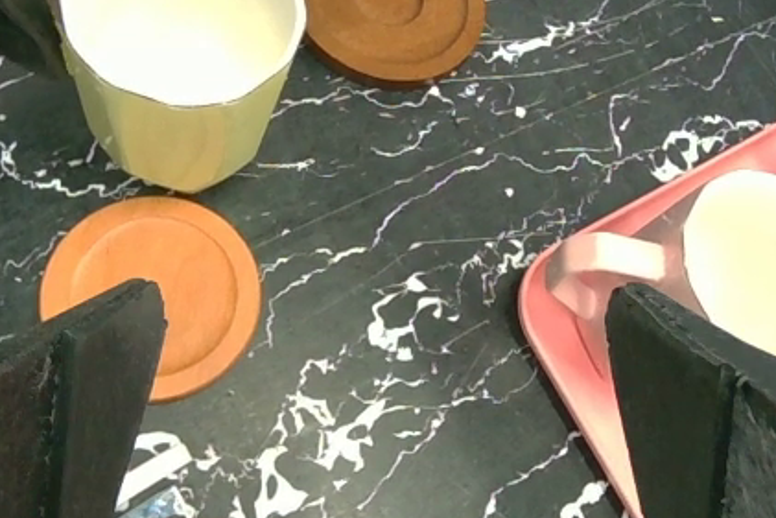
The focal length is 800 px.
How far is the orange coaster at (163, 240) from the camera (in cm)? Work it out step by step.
Actual size ≈ 9.0 cm
Opposite edges: (76, 227), (245, 352)
Size in pixels = √((245 - 76)² + (352 - 227)²) = 210 px
Distance from the camera = focal length × actual size / size in pixels = 800 × 9.0 / 210 = 34.3 cm
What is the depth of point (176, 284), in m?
0.345
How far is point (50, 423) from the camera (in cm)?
10.3
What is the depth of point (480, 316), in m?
0.388
